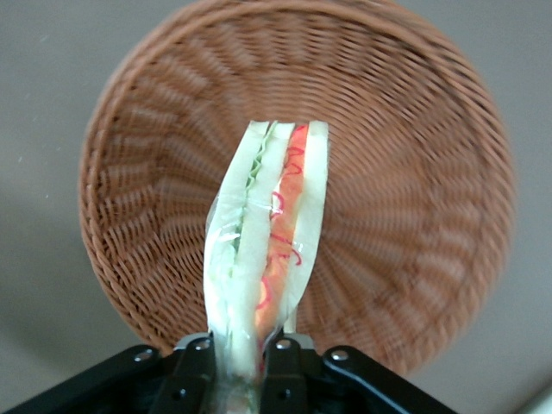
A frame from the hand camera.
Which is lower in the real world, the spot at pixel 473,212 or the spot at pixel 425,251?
The spot at pixel 425,251.

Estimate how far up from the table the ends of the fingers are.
~12.6 cm.

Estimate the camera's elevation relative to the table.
~27.1 cm.

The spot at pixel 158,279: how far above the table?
~2.6 cm.

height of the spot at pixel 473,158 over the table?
~4.7 cm.

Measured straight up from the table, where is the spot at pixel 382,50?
~4.3 cm.

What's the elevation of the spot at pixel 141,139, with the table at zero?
~3.0 cm.

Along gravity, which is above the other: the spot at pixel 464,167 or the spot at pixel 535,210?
The spot at pixel 464,167.

